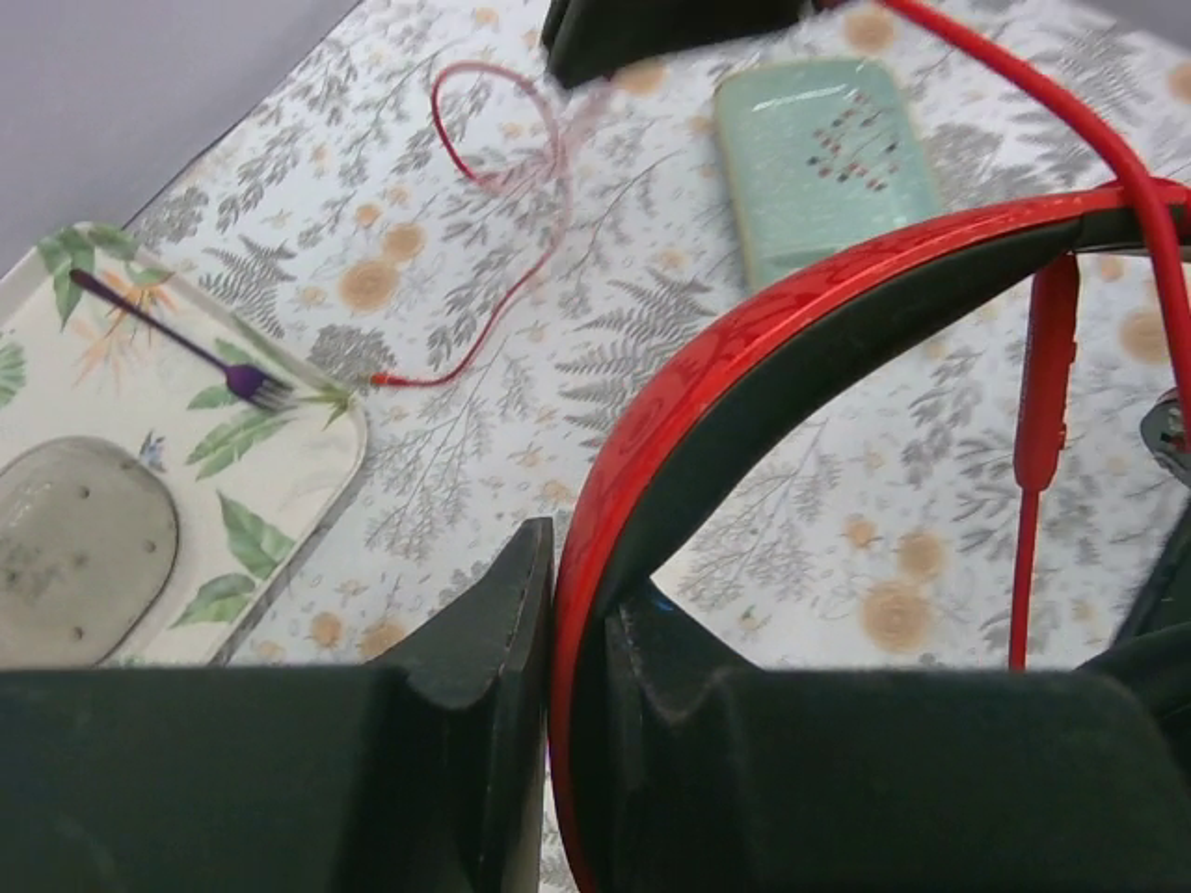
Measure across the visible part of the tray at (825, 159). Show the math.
Real span ≈ 14.2 cm
Edge pixels: (728, 189), (909, 119)
Span in pixels = sqrt((909 - 728)^2 + (189 - 119)^2) = 194 px
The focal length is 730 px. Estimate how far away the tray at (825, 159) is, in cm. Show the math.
Distance from the camera = focal length * real span / span in pixels = 730 * 14.2 / 194 = 53.4 cm
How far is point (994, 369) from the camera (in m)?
0.477
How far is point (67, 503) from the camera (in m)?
0.472
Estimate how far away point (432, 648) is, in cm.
8.4
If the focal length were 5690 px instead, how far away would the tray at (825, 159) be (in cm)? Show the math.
Distance from the camera = focal length * real span / span in pixels = 5690 * 14.2 / 194 = 416.5 cm
